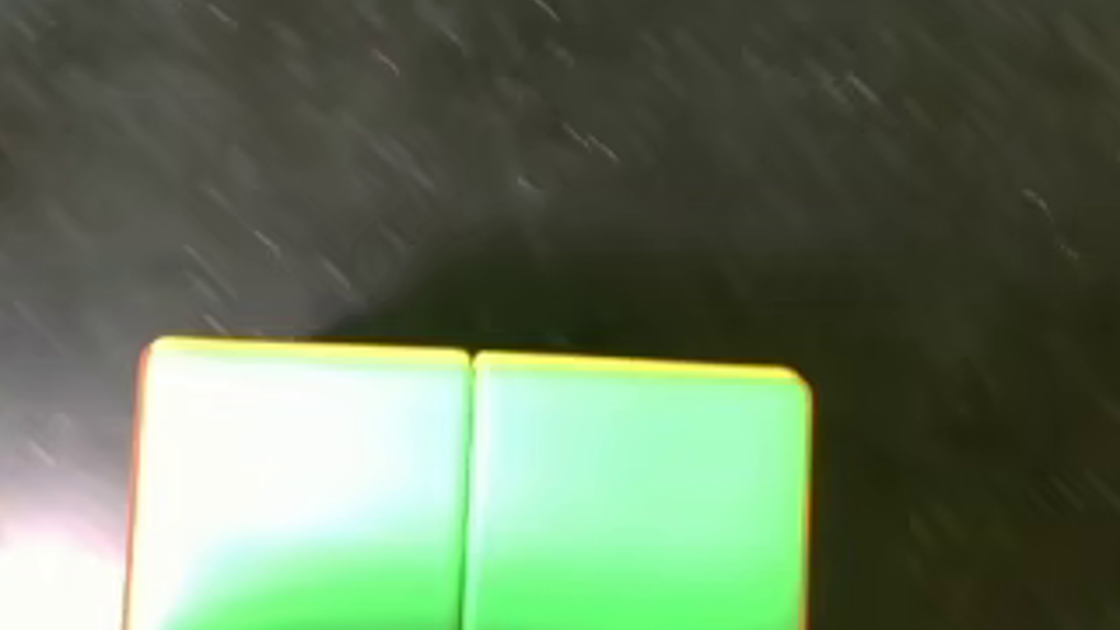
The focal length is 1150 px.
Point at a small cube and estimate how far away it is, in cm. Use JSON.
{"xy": [302, 439], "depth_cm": 8.7}
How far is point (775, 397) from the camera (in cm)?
8.6
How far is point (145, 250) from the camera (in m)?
0.14
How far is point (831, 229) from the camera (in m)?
0.14
